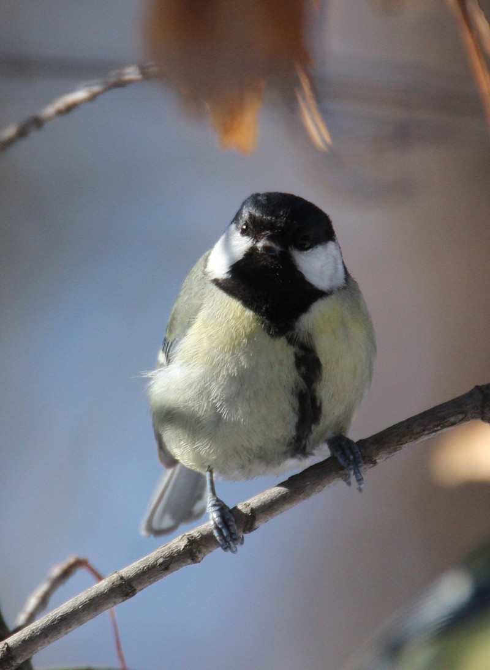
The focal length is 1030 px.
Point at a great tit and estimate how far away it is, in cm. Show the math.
Location: (257, 361)
Edges: (171, 530), (313, 205)
Size in pixels = √((313 − 171)² + (530 − 205)²) = 355 px
Real size ≈ 9.9 cm
Distance = focal length × real size / size in pixels = 1030 × 9.9 / 355 = 28.7 cm
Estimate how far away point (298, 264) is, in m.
0.289
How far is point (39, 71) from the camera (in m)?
0.245
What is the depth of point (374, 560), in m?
0.417
